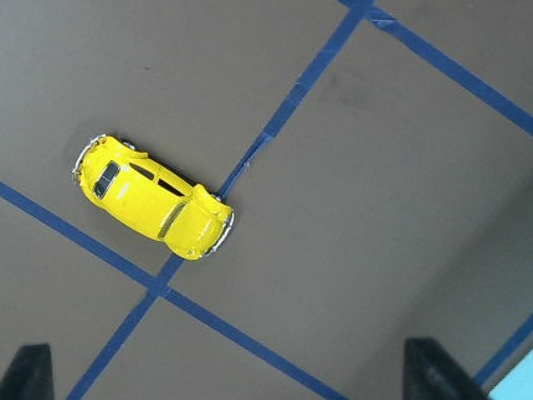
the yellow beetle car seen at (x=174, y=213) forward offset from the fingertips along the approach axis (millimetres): 213
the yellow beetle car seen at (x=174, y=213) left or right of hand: left
